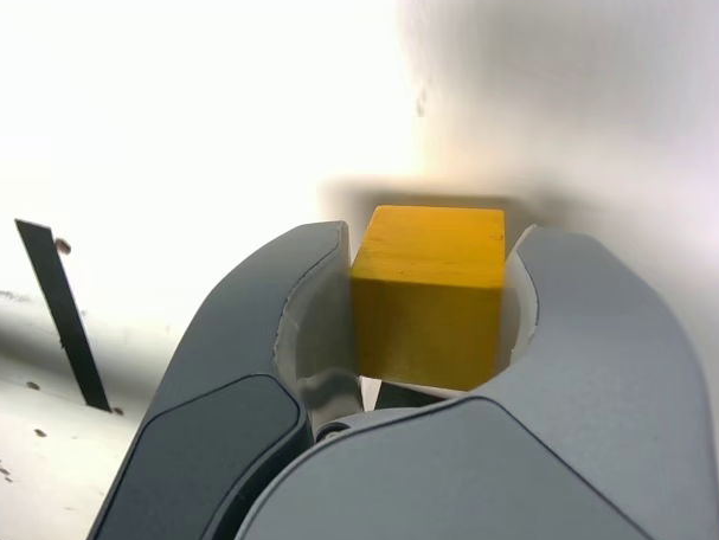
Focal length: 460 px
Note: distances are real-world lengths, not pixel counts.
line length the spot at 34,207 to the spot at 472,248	205 mm.
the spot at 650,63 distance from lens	128 mm.
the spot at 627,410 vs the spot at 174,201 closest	The spot at 627,410.
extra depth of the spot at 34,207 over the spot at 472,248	94 mm.
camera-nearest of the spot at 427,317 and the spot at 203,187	The spot at 427,317.
